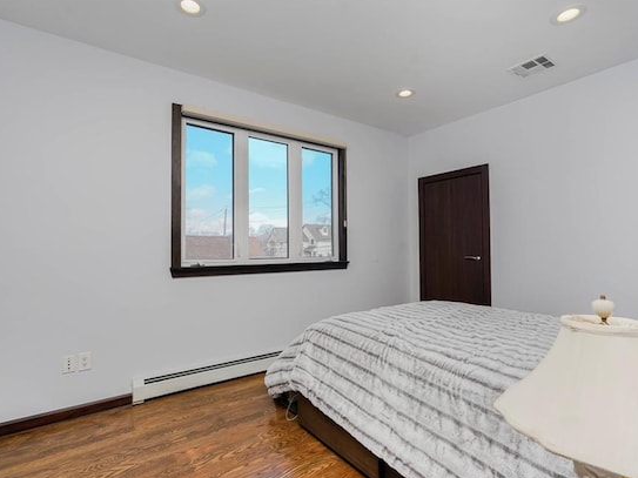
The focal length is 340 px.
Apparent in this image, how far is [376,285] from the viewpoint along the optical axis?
4.09 m

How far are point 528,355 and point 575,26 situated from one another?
88.0 inches

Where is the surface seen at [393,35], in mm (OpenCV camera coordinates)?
(502, -1380, 2345)

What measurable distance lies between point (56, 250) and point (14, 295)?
35 centimetres

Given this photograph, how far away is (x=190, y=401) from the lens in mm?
2478

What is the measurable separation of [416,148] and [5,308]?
4262 mm

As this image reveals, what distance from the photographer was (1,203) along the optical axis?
2091 mm

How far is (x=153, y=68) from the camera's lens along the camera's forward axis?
267cm

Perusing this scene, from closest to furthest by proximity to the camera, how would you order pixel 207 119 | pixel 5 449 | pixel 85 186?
pixel 5 449 → pixel 85 186 → pixel 207 119

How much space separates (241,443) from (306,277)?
177 centimetres

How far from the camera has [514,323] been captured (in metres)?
2.04

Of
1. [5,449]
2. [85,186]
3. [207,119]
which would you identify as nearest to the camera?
[5,449]

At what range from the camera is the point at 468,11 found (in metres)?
2.12

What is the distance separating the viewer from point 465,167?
3.84 m

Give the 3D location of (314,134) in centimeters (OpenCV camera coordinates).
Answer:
(-5, -109, 359)

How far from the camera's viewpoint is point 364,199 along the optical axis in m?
4.03

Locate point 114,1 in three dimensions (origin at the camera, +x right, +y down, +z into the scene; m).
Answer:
(-1.20, -1.39, 1.99)

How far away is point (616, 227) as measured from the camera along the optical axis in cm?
281

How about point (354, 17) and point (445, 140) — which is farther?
point (445, 140)

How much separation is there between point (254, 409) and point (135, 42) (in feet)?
8.82

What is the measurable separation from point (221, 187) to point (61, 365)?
5.76 ft

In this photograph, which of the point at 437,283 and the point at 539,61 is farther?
the point at 437,283
